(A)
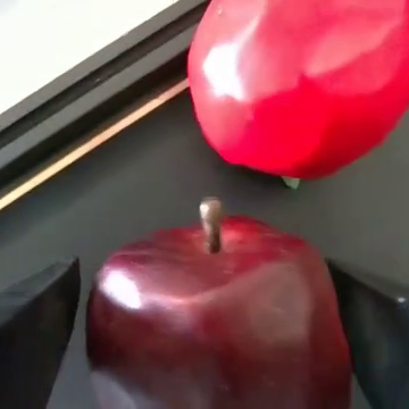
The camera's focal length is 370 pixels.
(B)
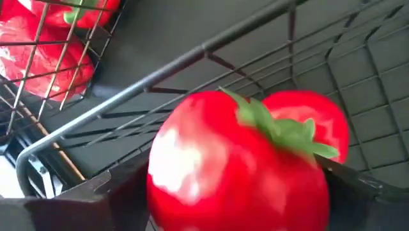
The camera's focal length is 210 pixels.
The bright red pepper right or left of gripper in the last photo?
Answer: Left
